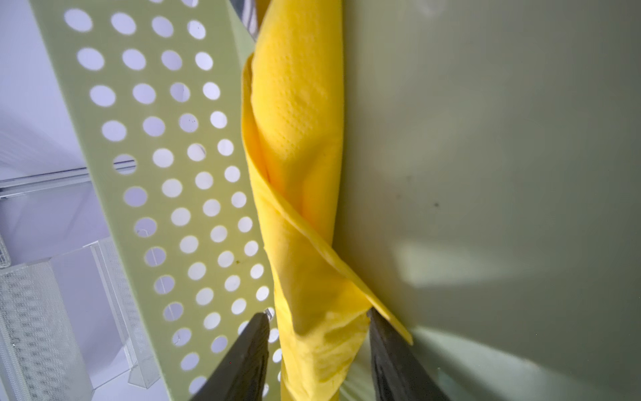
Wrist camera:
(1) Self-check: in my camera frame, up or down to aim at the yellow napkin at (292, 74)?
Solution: Up.
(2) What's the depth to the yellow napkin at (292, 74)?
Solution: 0.062 metres.
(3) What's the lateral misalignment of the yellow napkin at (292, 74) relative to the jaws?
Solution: Left by 0.006 metres.
